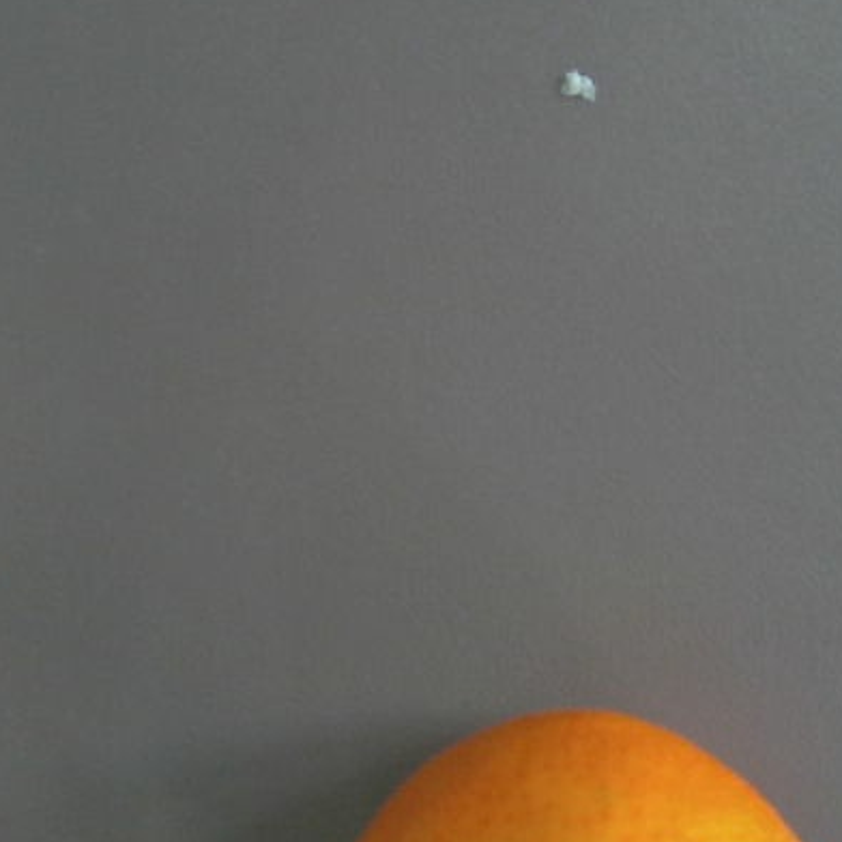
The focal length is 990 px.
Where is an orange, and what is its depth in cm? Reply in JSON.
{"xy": [561, 819], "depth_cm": 12.3}
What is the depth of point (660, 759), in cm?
13.4
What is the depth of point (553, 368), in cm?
17.5
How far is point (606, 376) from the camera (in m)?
0.174
